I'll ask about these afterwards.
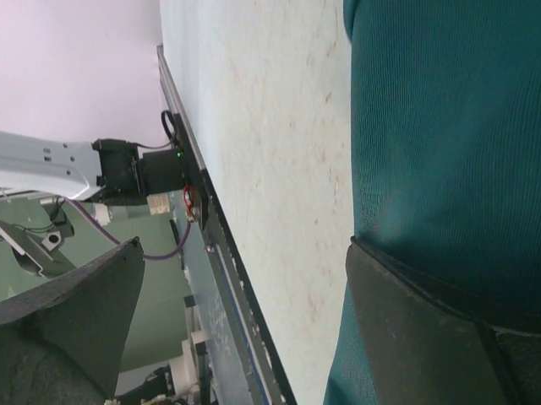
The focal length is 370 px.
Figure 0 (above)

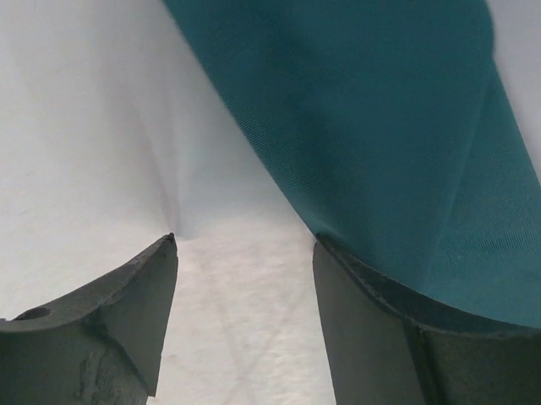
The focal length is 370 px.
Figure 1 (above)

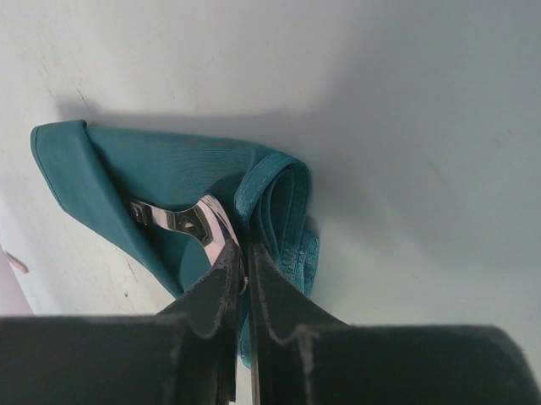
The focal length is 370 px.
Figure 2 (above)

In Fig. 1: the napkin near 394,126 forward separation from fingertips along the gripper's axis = 18 millimetres.
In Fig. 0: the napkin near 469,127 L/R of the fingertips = Right.
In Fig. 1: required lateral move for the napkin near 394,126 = Right.
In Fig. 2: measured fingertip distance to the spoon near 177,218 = 51 millimetres.
